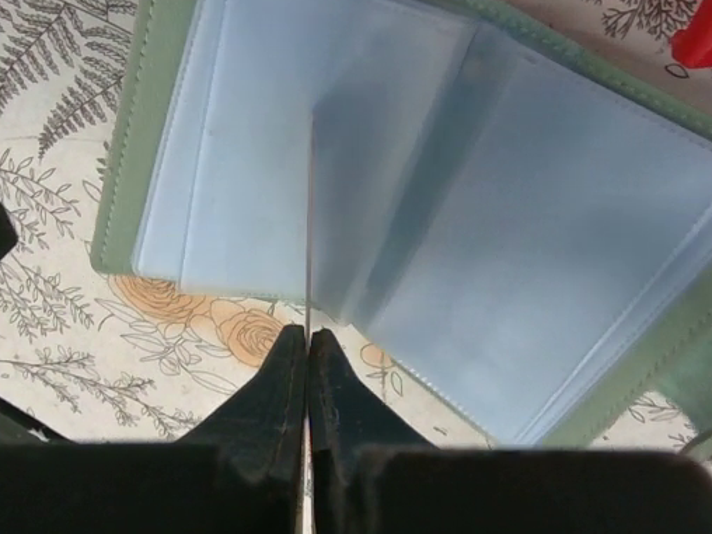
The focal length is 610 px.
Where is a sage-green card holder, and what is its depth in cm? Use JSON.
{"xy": [544, 217], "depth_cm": 14.5}
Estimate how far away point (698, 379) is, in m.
0.149
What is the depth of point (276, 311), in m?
0.207
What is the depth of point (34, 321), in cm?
23.8
